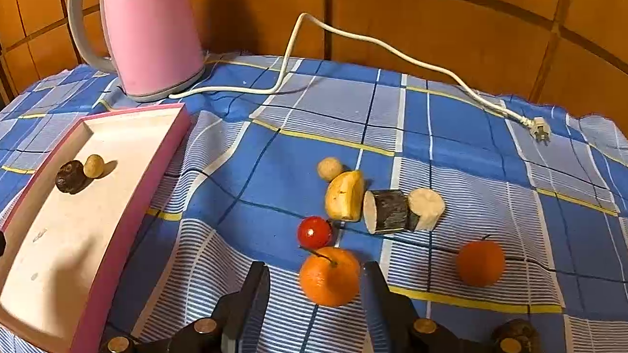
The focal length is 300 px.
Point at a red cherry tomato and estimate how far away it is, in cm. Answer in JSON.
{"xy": [314, 233], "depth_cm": 21.5}
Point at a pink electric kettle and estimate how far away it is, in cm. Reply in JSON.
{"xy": [147, 20], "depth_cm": 30.5}
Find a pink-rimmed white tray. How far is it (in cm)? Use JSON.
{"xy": [75, 290], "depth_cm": 17.8}
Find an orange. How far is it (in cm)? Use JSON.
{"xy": [327, 283], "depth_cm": 17.6}
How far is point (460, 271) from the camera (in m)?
0.196
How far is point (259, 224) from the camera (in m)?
0.239
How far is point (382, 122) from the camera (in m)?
0.345
